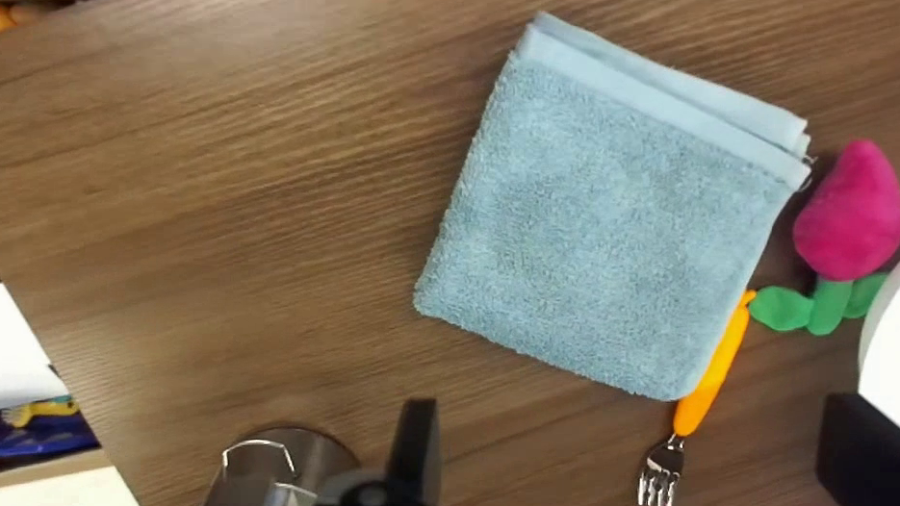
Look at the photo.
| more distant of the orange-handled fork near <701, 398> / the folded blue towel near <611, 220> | orange-handled fork |
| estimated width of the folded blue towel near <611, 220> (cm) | 17 |
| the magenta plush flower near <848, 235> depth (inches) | 14 |
